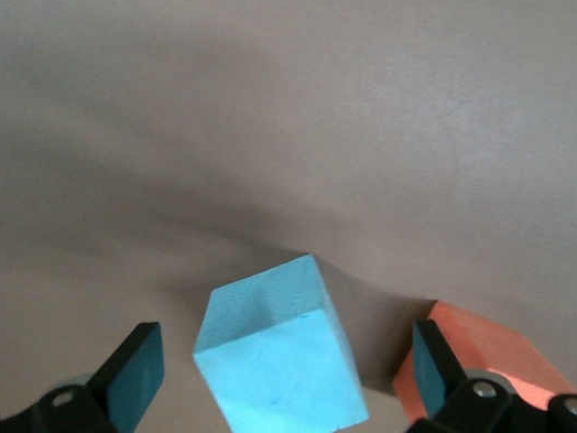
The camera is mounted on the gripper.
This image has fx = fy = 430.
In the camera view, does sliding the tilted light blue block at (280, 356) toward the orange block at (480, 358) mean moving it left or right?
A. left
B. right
B

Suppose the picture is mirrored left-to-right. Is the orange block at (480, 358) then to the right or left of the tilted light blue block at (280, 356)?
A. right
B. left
B

